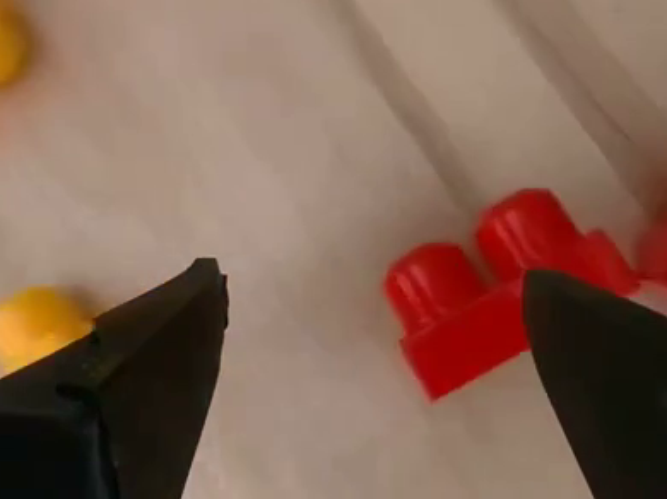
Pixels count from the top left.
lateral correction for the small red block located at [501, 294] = Right
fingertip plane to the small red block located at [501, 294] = 3.6 cm
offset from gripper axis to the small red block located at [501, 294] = 3.6 cm right and 2.0 cm down
